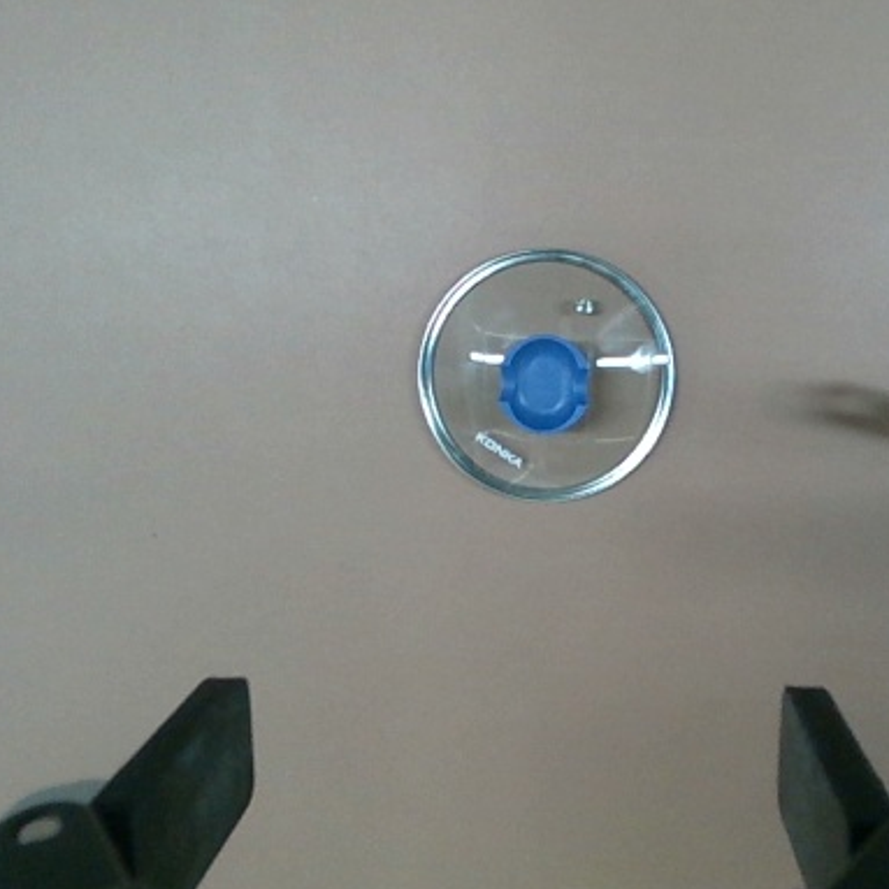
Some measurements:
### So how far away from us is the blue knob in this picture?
approx. 55.9 cm

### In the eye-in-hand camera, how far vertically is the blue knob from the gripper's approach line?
4.1 cm up

